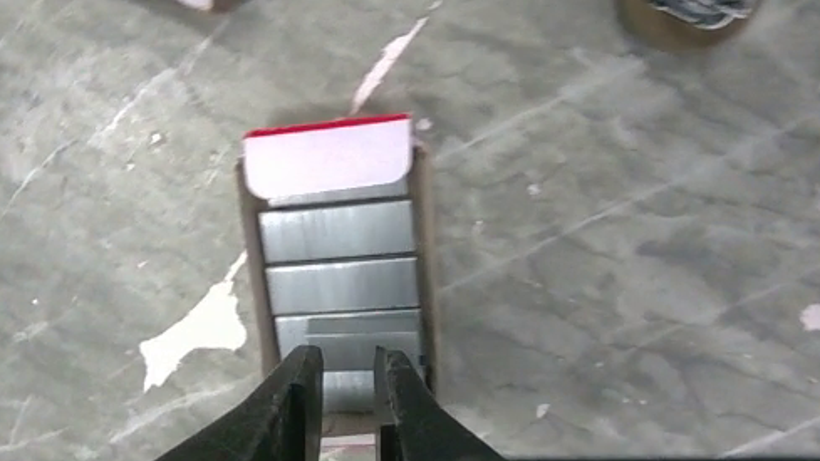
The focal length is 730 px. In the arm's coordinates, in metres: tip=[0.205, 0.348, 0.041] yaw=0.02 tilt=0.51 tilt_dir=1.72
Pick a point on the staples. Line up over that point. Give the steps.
Staples: at (339, 262)
Spot straight below the gripper: (358, 314)
Error right in the picture ≈ -0.004 m
Error up in the picture ≈ 0.014 m
Picture right, in the arm's axes = (cos(yaw), sin(yaw)) = (cos(0.02), sin(0.02)) = (1.000, 0.020)
Picture up, in the arm's axes = (-sin(yaw), cos(yaw)) = (-0.020, 1.000)
Move = error right · picture right + error up · picture up = -0.004 · (1.000, 0.020) + 0.014 · (-0.020, 1.000) = (-0.004, 0.014) m
Goal = tip + move = (0.205, 0.348) + (-0.004, 0.014) = (0.201, 0.362) m
Length of the move = √((-0.004)² + 0.014²) = 0.015 m
Already lined up (within 0.02 m)? 0.015 < 0.02, so yes
